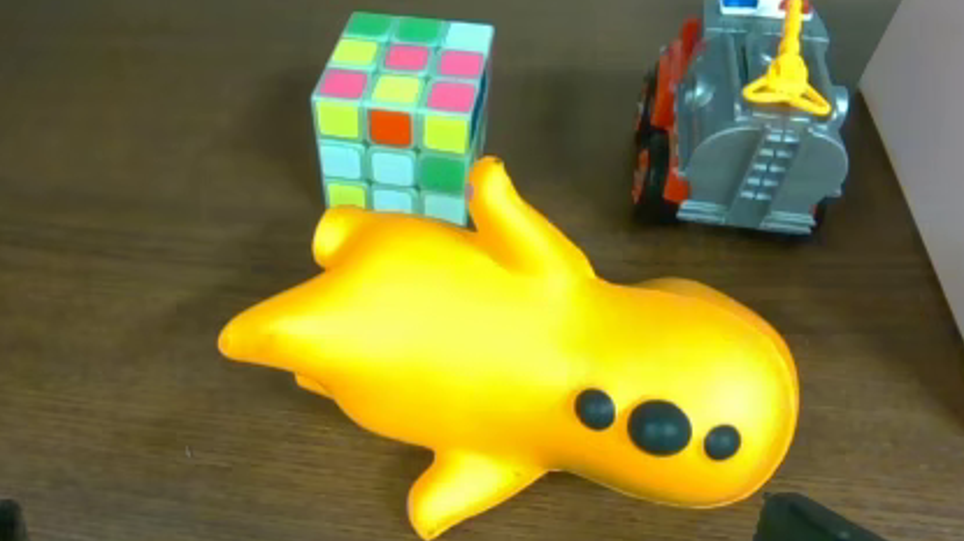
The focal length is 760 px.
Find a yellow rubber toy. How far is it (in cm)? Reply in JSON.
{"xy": [535, 370], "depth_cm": 18.5}
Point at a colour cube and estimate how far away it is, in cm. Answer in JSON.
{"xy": [403, 87], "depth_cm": 25.8}
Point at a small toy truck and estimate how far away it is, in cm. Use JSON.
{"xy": [742, 107], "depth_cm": 22.7}
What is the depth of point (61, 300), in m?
0.27
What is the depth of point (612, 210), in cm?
29.4
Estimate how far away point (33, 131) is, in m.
0.34
